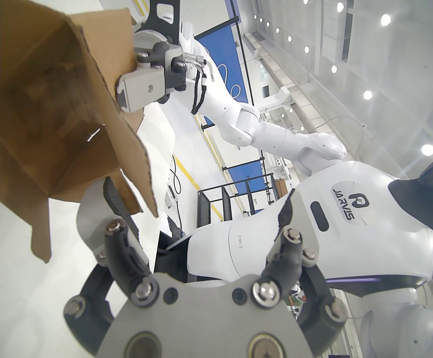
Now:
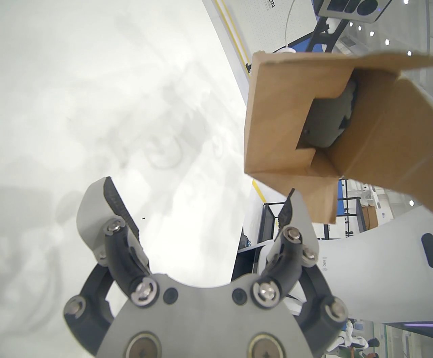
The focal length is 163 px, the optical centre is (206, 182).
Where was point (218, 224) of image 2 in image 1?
hidden
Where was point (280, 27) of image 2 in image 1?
[193, 14]
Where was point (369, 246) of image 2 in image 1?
[272, 218]
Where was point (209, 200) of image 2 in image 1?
hidden
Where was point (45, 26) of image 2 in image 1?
out of view
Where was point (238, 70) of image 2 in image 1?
hidden
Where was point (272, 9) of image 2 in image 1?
out of view
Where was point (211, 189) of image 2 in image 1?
hidden
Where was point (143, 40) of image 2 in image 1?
out of view
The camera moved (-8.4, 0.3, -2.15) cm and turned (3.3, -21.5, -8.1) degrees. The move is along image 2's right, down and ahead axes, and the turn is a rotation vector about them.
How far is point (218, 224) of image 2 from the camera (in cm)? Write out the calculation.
Same point in image 1: hidden, so can't triangulate
Estimated depth ≈ 39.3 cm
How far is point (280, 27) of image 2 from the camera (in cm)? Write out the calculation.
Same point in image 1: (193, 14)
Lens distortion: too large to triangulate
Estimated depth ≈ 211.3 cm
